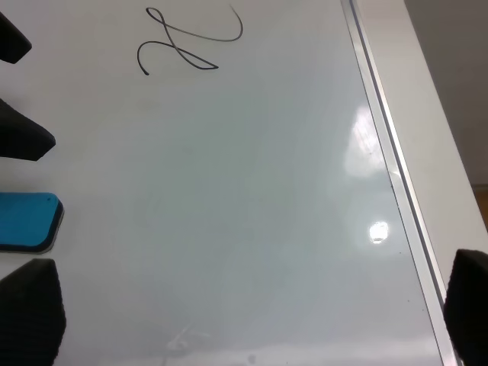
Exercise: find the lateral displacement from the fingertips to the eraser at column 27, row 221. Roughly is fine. Close to 19 centimetres left.
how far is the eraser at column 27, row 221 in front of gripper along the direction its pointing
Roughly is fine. Approximately 27 centimetres.
